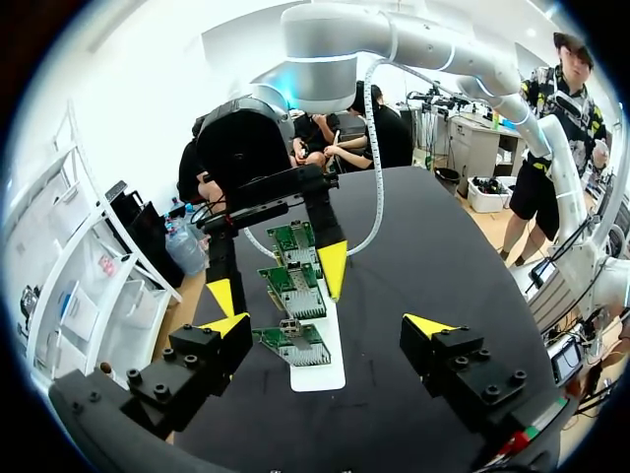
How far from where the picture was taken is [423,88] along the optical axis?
196.6cm

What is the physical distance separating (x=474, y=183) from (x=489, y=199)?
225 mm

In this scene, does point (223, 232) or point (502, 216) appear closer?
point (223, 232)

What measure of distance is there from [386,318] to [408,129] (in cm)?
113.5

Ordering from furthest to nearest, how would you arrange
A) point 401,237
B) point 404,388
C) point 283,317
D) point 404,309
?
1. point 401,237
2. point 283,317
3. point 404,309
4. point 404,388

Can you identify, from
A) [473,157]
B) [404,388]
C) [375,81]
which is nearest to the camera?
[404,388]

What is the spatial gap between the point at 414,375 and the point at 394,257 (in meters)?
0.236

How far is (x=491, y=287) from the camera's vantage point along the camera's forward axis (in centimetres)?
29.9

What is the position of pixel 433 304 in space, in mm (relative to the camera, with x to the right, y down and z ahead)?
(187, 109, 311)

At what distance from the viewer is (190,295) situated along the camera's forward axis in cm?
138.2

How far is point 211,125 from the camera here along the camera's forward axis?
0.381 ft

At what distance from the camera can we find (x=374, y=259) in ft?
1.345

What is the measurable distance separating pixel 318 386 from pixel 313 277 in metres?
0.167

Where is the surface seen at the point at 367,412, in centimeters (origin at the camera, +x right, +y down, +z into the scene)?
(5.8, 23.5, 20.8)

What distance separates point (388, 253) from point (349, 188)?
0.290m

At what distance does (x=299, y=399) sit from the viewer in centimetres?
23.5

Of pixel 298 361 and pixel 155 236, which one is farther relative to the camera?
pixel 155 236

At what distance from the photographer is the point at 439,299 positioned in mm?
315

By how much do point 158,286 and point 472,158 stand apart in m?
2.952

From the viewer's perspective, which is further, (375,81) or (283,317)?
(375,81)

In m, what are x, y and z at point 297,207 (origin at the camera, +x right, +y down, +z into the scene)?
(-0.080, -0.098, 0.597)

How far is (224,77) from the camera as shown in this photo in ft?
6.195

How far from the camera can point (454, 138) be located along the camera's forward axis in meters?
1.556
